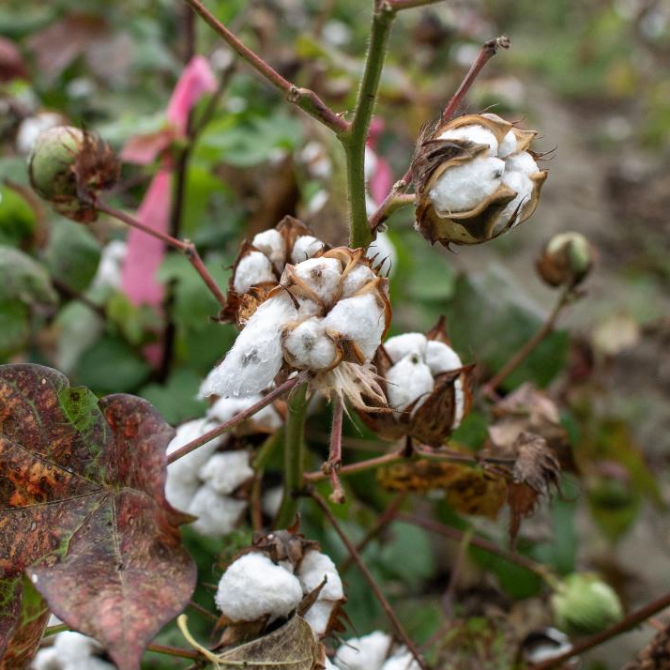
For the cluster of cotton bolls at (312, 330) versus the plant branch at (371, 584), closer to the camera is the cluster of cotton bolls.
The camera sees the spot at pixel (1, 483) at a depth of 429 millimetres.
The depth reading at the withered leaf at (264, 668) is 432 millimetres.
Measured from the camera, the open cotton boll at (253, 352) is 400 millimetres away.
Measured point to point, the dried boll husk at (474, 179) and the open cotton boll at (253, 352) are 85 millimetres apart.
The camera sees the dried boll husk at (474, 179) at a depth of 404 millimetres.
